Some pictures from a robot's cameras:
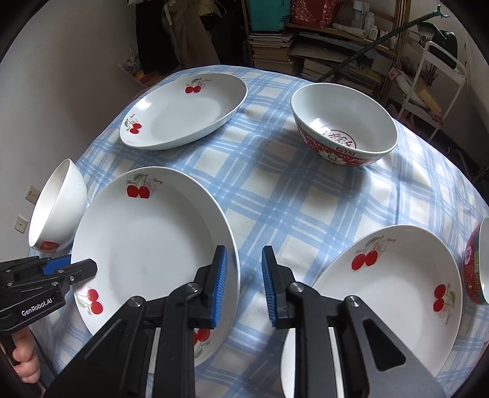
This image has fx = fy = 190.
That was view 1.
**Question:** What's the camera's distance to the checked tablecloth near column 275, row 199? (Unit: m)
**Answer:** 0.162 m.

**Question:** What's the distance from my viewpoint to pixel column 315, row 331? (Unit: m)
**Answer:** 0.049 m.

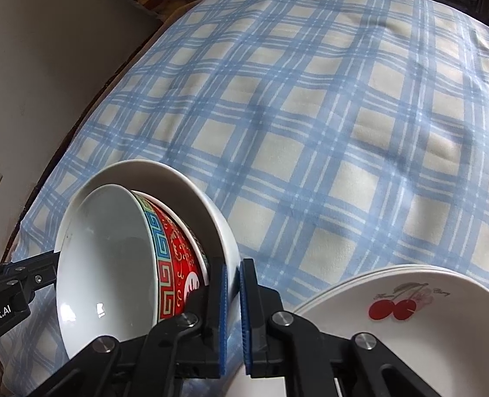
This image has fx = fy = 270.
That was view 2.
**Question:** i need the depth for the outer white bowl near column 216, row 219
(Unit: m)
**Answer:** 0.122 m.

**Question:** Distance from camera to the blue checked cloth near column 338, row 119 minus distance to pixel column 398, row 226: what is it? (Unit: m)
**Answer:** 0.030 m.

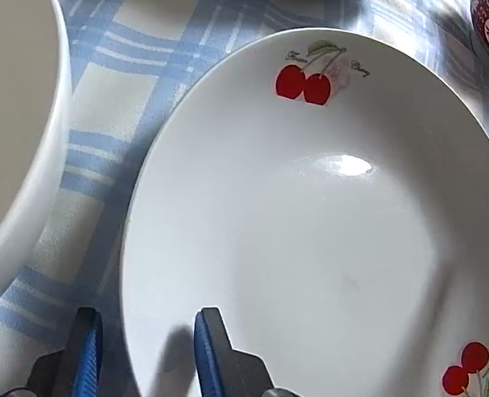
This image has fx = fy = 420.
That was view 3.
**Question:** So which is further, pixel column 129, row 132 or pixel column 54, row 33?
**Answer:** Pixel column 129, row 132.

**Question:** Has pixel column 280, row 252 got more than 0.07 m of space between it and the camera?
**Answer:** Yep.

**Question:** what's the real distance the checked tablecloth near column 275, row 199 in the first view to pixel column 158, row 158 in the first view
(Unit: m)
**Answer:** 0.143 m.

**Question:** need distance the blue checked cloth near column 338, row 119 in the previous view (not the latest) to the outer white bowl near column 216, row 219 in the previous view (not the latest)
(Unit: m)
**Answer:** 0.123 m.

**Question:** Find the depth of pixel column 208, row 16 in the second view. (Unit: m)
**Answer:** 0.317 m.

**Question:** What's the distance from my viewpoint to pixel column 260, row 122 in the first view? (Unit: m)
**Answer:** 0.212 m.

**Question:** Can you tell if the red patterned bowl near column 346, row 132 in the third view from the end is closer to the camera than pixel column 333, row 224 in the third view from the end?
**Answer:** Nope.

